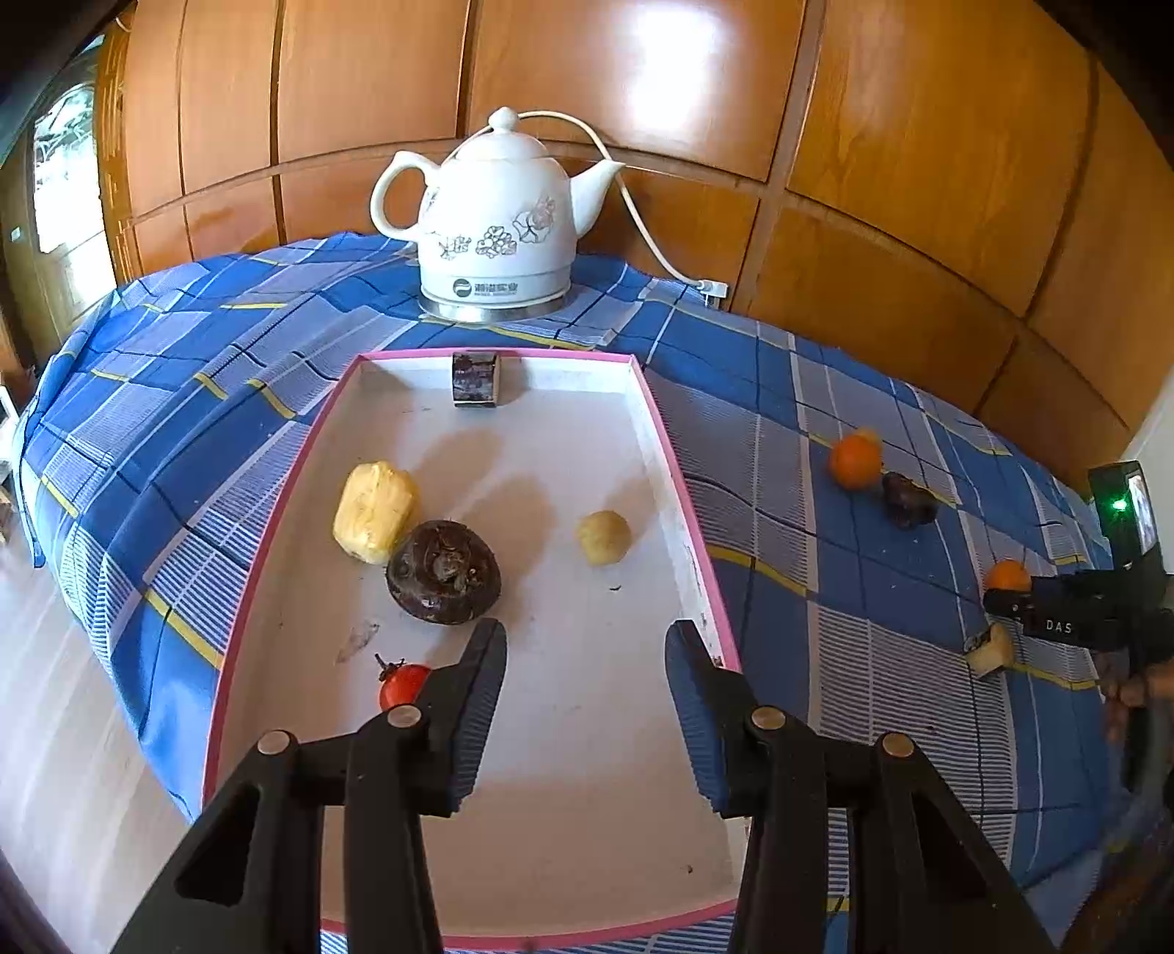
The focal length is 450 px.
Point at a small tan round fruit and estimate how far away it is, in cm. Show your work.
Location: (605, 534)
Opposite edges: (594, 512), (616, 561)
Apparent size = √((616 - 594)² + (561 - 512)²) = 54 px
Real size ≈ 2.4 cm
Distance = focal length · real size / apparent size = 450 · 2.4 / 54 = 20.0 cm
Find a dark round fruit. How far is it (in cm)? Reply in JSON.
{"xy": [442, 574], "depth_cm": 16.5}
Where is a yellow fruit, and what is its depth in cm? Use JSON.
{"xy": [376, 505], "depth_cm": 18.2}
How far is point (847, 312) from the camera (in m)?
0.440
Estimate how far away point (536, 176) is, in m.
0.297
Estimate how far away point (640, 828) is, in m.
0.131
